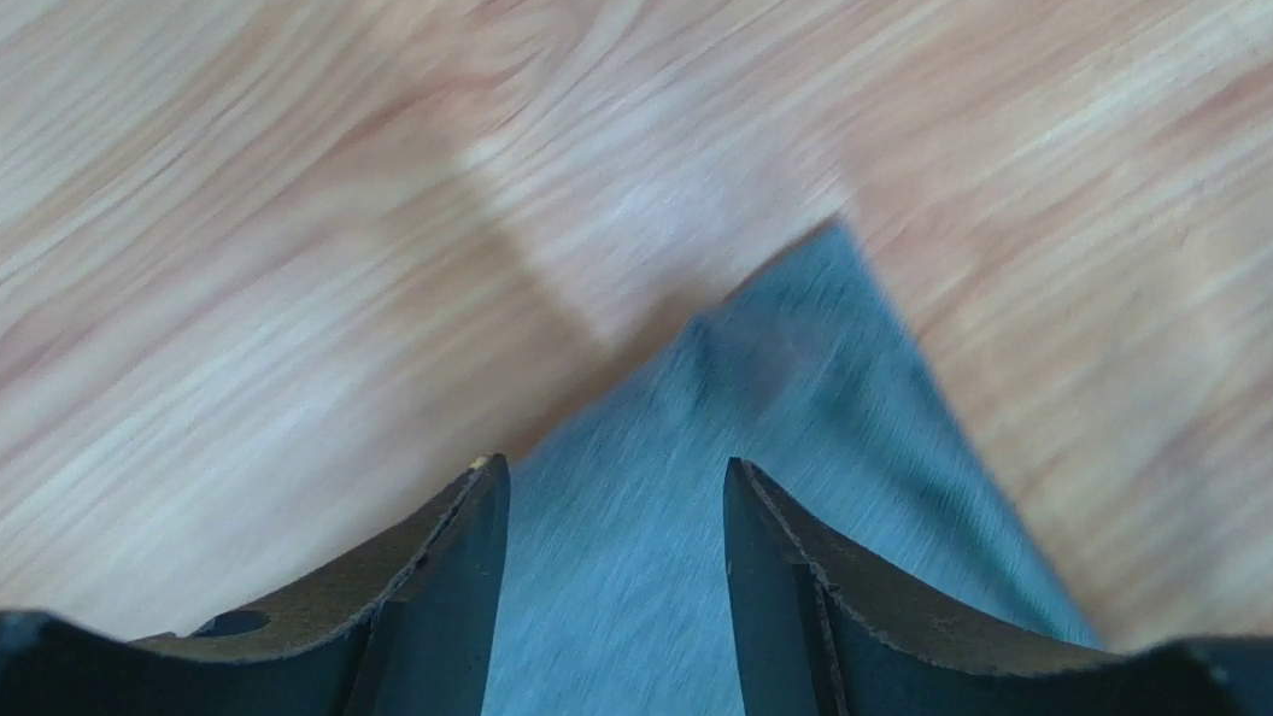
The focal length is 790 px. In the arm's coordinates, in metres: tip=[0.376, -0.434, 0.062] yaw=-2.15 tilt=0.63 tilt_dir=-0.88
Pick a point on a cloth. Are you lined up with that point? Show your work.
Cloth: at (787, 385)
Going straight down, the gripper lands at: (576, 404)
Offset right in the image ≈ 0.055 m
Offset up in the image ≈ 0.003 m
Image right, in the arm's axes = (cos(yaw), sin(yaw)) = (cos(-2.15), sin(-2.15)) = (-0.547, -0.837)
Image up, in the arm's axes = (-sin(yaw), cos(yaw)) = (0.837, -0.547)
Move = offset right × image right + offset up × image up = 0.055 × (-0.547, -0.837) + 0.003 × (0.837, -0.547) = (-0.028, -0.048) m
Target = tip + move = (0.376, -0.434) + (-0.028, -0.048) = (0.348, -0.482) m
Distance to move = √((-0.028)² + (-0.048)²) = 0.056 m
Lined up (within 0.02 m)? 0.056 ≥ 0.02, so no
